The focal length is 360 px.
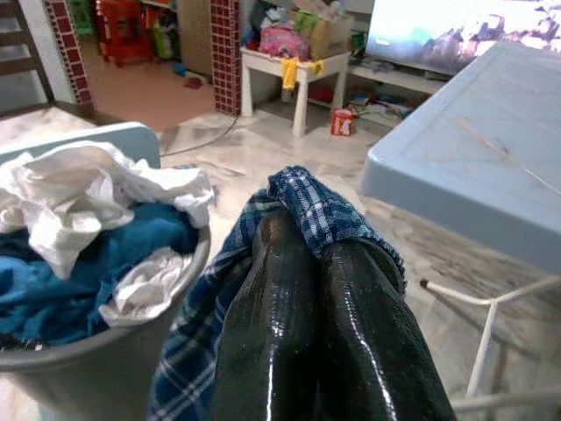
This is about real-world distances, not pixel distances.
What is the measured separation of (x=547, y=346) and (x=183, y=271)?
3.747ft

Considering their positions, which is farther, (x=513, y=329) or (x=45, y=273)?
(x=513, y=329)

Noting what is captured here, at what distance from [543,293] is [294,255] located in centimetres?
147.9

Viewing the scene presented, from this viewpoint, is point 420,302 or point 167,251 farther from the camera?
point 420,302

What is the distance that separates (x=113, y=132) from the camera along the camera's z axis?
61.2 cm

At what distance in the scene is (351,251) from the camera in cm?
7.0

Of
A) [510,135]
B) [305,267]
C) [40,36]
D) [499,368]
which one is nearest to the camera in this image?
[305,267]

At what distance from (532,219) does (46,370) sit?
0.451 m

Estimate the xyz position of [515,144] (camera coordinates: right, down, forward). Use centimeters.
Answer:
(26.8, -7.3, 40.3)

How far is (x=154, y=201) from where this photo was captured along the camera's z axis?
45.9 cm

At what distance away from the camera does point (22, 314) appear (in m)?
0.336

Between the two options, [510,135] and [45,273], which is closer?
[45,273]

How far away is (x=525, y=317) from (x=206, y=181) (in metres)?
1.152

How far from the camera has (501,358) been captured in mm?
1004

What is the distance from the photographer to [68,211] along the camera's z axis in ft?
1.228

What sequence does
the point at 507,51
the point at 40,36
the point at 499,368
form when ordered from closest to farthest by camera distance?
the point at 507,51, the point at 499,368, the point at 40,36

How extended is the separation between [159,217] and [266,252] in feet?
1.301

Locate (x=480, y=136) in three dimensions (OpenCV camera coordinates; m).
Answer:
(0.234, -0.084, 0.414)

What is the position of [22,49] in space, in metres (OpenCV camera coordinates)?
(-0.861, -0.531, 1.200)

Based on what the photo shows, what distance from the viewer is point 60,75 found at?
135.3 cm

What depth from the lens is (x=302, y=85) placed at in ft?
6.292

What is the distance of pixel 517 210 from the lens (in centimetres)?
30.1

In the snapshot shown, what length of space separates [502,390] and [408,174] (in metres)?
0.894
